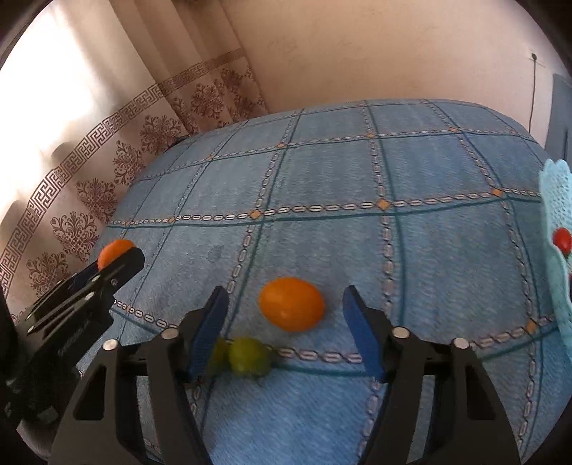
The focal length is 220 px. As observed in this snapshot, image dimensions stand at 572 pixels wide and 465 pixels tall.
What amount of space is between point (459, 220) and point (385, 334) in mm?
139

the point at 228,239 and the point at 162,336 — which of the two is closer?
the point at 162,336

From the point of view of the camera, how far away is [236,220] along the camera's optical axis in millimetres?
229

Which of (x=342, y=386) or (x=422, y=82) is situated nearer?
(x=342, y=386)

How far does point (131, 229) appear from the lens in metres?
0.295

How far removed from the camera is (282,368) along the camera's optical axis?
0.129 metres

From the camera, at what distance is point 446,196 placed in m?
0.160

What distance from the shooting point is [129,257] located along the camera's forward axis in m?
0.131

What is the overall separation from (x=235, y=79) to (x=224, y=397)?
3.614 ft

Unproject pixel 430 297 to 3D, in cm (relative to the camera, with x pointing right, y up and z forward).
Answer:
(10.1, -4.3, 12.2)

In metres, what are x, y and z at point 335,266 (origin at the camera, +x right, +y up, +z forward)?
(0.040, -0.024, 0.163)

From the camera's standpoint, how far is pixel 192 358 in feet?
0.215

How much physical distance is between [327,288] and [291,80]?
1.025 m

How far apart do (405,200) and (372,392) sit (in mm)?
157

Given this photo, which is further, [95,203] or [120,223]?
[95,203]

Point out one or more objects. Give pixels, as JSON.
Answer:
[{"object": "small red fruit", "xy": [562, 239]}]

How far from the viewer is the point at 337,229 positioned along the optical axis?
18.3 cm

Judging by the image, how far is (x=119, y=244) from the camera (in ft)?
0.452
